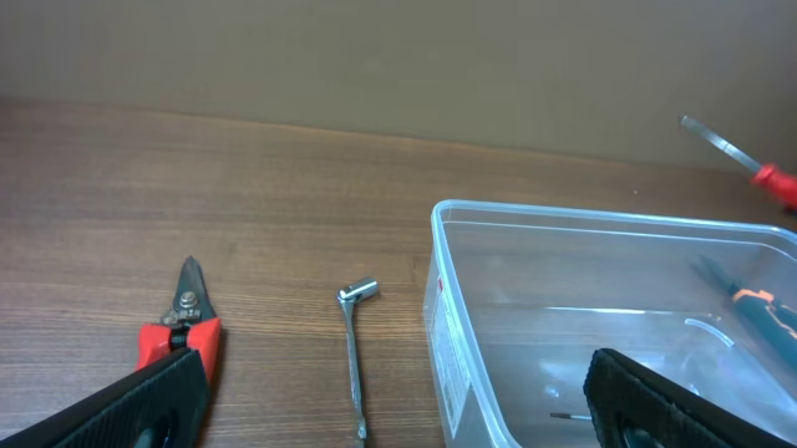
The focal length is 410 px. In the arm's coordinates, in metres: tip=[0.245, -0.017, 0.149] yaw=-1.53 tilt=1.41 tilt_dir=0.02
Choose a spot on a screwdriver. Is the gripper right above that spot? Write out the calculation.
Screwdriver: pixel (770, 178)
Where the gripper would land: below the picture
Gap right in the picture ≈ 0.188 m
Gap up in the picture ≈ 0.123 m
Picture right, in the arm's axes = (cos(yaw), sin(yaw)) = (cos(-1.53), sin(-1.53)) = (0.041, -0.999)
Picture up, in the arm's axes = (-sin(yaw), cos(yaw)) = (0.999, 0.041)
Move = gap right × picture right + gap up × picture up = 0.188 × (0.041, -0.999) + 0.123 × (0.999, 0.041) = (0.131, -0.183) m
Goal = tip + move = (0.245, -0.017) + (0.131, -0.183) = (0.376, -0.200) m
Length of the move = √(0.131² + (-0.183)²) = 0.225 m
Lined up (within 0.02 m)? 0.225 ≥ 0.02, so no
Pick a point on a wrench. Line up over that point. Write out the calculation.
Wrench: pixel (364, 288)
Where the gripper would land: below the picture
Gap right in the picture ≈ -0.007 m
Gap up in the picture ≈ 0.179 m
Picture right, in the arm's axes = (cos(yaw), sin(yaw)) = (cos(-1.53), sin(-1.53)) = (0.041, -0.999)
Picture up, in the arm's axes = (-sin(yaw), cos(yaw)) = (0.999, 0.041)
Move = gap right × picture right + gap up × picture up = -0.007 × (0.041, -0.999) + 0.179 × (0.999, 0.041) = (0.179, 0.014) m
Goal = tip + move = (0.245, -0.017) + (0.179, 0.014) = (0.424, -0.003) m
Length of the move = √(0.179² + 0.014²) = 0.180 m
Lined up already (within 0.02 m)? 0.180 ≥ 0.02, so no
